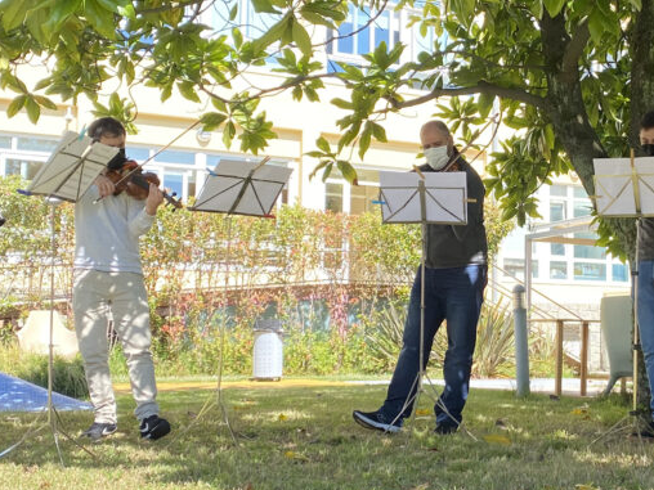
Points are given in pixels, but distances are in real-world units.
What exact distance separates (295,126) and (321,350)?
6.36 meters

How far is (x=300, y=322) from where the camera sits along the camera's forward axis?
1458 cm

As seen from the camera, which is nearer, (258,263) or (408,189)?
(408,189)

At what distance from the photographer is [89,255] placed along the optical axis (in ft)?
20.0

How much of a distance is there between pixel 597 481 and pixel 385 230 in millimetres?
10815

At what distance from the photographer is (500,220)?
53.7 ft

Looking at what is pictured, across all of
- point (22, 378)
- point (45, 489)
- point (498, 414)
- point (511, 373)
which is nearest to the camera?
point (45, 489)

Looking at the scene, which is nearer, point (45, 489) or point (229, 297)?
point (45, 489)

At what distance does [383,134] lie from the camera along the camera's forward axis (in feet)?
24.5

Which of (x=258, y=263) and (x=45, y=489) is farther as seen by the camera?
(x=258, y=263)

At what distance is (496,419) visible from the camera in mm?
7167

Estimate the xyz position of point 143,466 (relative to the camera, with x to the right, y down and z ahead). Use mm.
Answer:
(-889, 1086, 5037)

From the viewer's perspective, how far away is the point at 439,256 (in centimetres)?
642

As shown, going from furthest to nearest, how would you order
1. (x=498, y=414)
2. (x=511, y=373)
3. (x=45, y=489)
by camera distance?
(x=511, y=373), (x=498, y=414), (x=45, y=489)

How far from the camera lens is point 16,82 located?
259 inches

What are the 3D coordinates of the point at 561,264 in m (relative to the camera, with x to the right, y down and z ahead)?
(5.12, 0.43, 21.31)

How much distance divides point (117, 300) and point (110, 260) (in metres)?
0.25

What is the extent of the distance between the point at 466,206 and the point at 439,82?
130 cm

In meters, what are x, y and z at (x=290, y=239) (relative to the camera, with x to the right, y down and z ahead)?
(-0.52, -0.08, 14.81)

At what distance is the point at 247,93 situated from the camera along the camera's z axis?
8337 mm

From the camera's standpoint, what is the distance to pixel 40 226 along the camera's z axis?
13884mm

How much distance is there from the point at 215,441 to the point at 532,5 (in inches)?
127

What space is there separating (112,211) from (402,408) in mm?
2175
